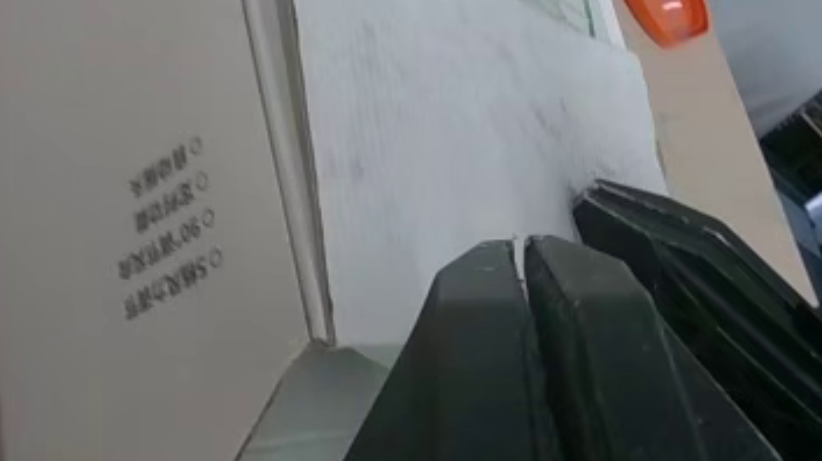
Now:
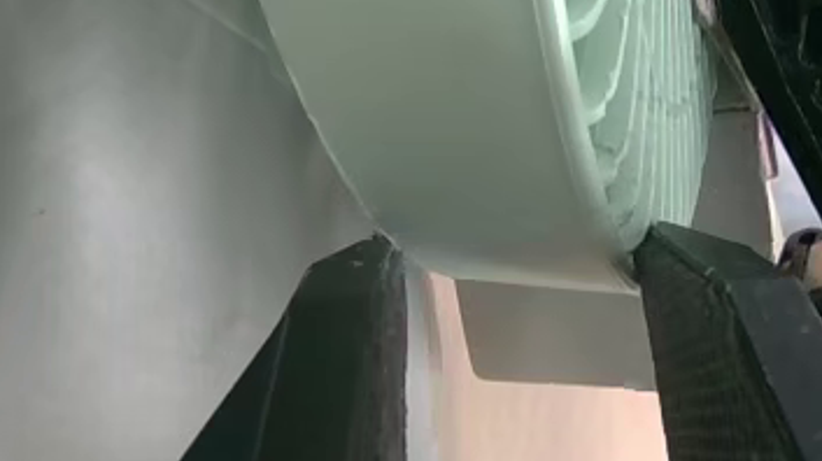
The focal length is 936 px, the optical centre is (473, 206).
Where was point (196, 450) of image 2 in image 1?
on the gripper
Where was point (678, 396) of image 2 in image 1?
on the gripper
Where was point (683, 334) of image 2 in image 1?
on the gripper
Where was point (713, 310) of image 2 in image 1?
on the gripper
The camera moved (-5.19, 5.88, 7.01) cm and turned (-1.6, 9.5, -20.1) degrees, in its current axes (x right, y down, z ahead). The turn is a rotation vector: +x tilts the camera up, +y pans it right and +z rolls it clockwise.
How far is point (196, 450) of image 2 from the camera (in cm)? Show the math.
In image 1: it moves with the camera, so can't triangulate
Depth by eye ≈ 6.7 cm
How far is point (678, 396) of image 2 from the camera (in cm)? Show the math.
In image 1: it moves with the camera, so can't triangulate
Depth by eye ≈ 8.5 cm
